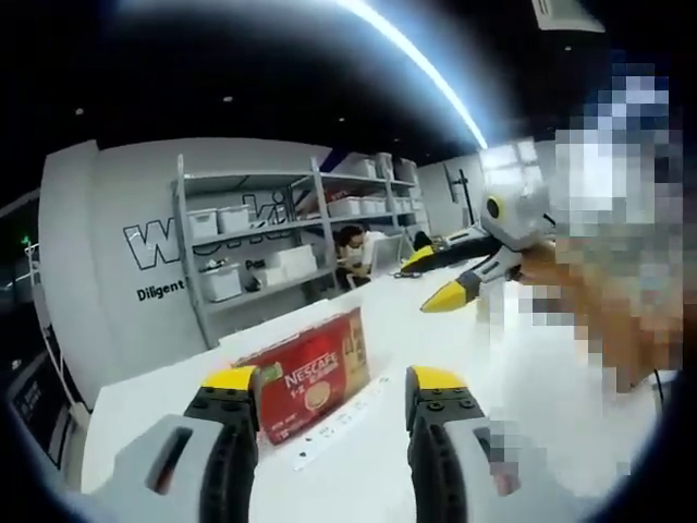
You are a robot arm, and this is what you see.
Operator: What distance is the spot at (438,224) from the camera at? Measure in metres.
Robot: around 4.74 meters
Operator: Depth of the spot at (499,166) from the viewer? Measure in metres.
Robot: around 3.90 meters
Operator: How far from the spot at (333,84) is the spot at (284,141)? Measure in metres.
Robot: around 1.22 meters
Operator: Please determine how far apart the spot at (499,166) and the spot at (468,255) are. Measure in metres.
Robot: around 5.40 meters
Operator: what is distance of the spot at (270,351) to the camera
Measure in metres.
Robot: around 0.29 meters
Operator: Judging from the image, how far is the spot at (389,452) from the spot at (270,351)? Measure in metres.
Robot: around 0.23 meters
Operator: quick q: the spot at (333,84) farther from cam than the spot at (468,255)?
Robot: yes
